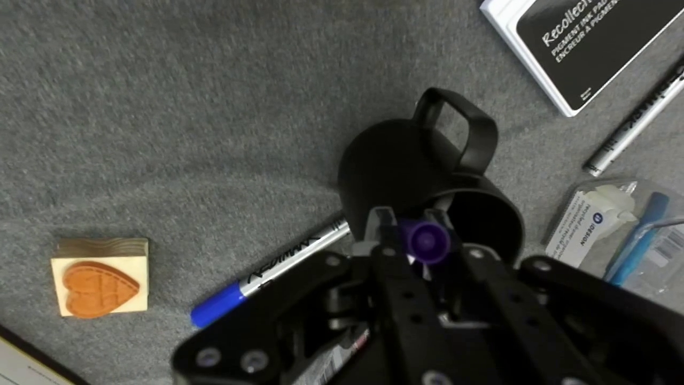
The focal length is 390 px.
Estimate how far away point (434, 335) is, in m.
0.082
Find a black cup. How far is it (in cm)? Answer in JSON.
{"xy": [393, 161], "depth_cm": 22.0}
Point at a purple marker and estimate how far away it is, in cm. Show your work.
Location: (429, 241)
Endpoints: (424, 219), (427, 264)
Size in pixels = √((427 - 424)² + (264 - 219)²) = 45 px
Real size ≈ 1.8 cm
Distance = focal length × real size / size in pixels = 390 × 1.8 / 45 = 15.6 cm
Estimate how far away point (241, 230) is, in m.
0.289
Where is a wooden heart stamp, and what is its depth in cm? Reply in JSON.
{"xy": [102, 286], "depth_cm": 25.4}
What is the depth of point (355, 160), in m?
0.251
